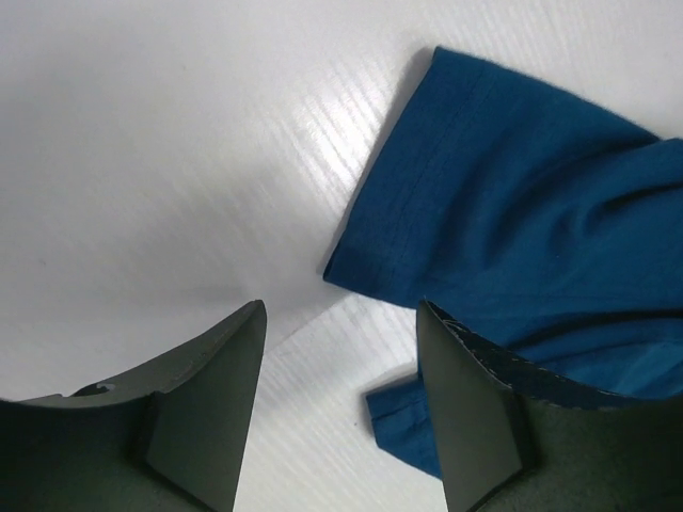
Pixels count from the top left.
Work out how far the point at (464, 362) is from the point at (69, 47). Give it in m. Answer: 0.138 metres
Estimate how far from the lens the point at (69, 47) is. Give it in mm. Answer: 120 millimetres
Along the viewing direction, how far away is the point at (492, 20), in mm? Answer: 153 millimetres
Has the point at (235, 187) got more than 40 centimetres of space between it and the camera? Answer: No
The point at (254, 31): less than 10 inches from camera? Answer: Yes
